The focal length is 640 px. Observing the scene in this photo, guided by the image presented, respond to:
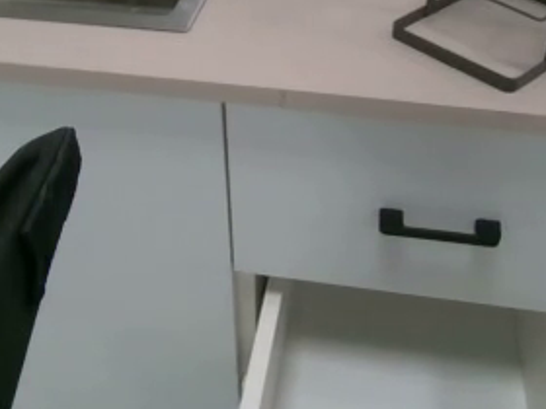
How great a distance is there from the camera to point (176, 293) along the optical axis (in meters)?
0.68

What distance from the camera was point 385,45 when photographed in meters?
0.51

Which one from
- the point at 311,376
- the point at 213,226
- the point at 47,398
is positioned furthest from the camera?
the point at 47,398

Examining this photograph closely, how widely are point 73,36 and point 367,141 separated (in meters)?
0.25

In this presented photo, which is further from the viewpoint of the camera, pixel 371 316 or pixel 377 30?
pixel 371 316

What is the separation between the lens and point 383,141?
1.639ft

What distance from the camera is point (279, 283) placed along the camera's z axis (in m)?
0.67

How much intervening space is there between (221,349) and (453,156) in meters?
0.37

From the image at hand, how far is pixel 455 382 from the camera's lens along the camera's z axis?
0.75 meters

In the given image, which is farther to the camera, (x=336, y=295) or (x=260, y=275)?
(x=336, y=295)

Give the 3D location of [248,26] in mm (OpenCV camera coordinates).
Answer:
(-21, -149, 534)

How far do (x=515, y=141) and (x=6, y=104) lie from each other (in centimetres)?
40.9

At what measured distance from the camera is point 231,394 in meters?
0.79

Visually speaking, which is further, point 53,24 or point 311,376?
point 311,376

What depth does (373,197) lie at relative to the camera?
1.784 feet

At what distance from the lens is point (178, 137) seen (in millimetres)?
529

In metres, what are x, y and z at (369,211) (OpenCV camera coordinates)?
(0.083, 0.006, 0.556)

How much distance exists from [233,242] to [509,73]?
0.938ft

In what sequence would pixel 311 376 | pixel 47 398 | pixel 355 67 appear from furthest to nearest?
pixel 47 398, pixel 311 376, pixel 355 67

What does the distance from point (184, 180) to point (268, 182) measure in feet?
0.24

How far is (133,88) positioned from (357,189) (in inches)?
7.85

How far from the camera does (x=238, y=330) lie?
70.6 cm

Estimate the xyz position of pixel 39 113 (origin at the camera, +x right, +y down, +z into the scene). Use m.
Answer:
(-0.195, -0.076, 0.537)
